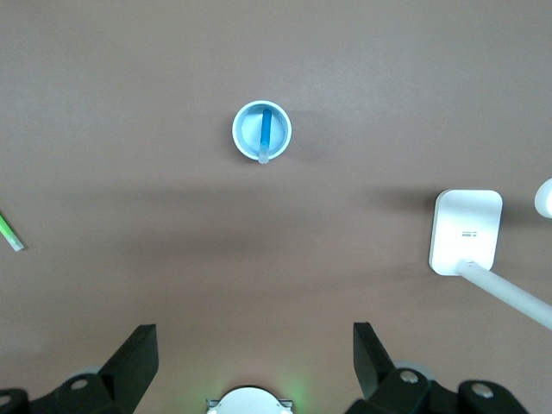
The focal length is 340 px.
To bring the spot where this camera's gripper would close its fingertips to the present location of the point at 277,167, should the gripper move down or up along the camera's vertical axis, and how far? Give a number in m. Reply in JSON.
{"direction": "up", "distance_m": 0.135}

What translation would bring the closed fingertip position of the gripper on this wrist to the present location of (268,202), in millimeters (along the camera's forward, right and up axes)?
(468, -7, 71)

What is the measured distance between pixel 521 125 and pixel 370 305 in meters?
0.438

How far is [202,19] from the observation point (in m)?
0.564

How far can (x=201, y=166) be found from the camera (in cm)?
61.8

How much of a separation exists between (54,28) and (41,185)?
0.916ft

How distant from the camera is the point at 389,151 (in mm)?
611

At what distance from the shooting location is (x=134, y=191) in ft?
2.059

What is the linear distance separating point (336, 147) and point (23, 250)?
0.642 m

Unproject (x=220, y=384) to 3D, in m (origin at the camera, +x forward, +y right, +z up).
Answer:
(0.719, -0.125, -0.382)

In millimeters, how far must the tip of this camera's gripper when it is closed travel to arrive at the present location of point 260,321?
551

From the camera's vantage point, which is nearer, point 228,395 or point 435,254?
point 435,254

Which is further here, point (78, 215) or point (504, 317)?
point (504, 317)

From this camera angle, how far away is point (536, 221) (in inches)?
25.08

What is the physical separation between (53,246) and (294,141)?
513mm

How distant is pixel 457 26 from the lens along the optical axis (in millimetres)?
565

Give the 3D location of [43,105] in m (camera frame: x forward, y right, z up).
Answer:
(0.594, -0.421, 0.185)

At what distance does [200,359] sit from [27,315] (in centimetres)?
36.9

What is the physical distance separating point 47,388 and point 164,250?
1.390ft

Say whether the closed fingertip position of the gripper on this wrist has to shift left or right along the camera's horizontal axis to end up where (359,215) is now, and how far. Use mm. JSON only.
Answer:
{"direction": "right", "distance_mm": 165}

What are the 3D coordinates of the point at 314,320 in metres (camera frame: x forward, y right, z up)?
(0.685, 0.075, -0.230)

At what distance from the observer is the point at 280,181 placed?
624 mm

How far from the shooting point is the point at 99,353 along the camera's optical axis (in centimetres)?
70.4

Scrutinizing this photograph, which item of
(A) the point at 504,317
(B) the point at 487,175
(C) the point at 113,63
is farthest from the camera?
(A) the point at 504,317

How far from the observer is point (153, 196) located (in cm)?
63.0

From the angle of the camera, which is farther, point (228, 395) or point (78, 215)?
point (228, 395)

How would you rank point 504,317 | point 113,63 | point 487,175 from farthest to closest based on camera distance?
point 504,317 → point 487,175 → point 113,63
